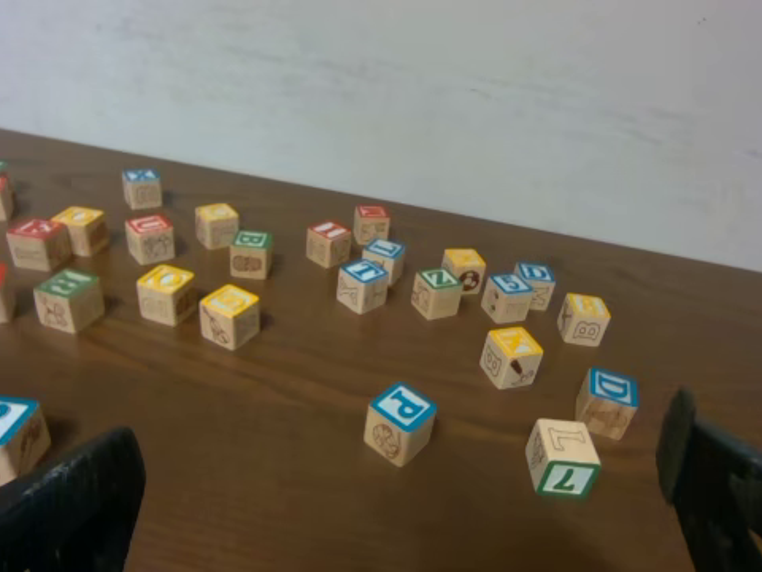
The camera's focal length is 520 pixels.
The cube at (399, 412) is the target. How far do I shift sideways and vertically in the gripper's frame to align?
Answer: 0.1 cm to the right / 11.7 cm down
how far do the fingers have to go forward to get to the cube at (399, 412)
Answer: Approx. 16.5 cm
